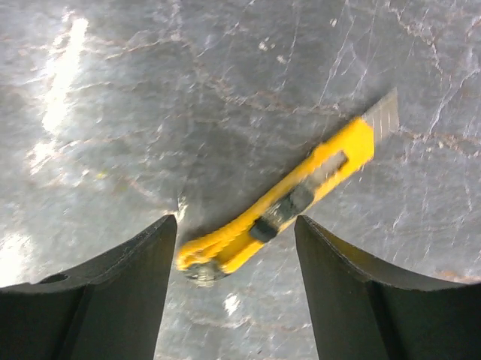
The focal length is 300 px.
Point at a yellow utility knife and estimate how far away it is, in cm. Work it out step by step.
Position in the image: (207, 258)
Endpoints: (185, 275), (397, 118)
Span in the image = √((397 − 185)² + (275 − 118)²) = 264 px
Actual span ≈ 14.8 cm
Distance from the camera = focal length × actual span / span in the image = 300 × 14.8 / 264 = 16.8 cm
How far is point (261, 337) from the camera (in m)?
0.212
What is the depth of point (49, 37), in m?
0.121
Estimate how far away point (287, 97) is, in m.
0.146
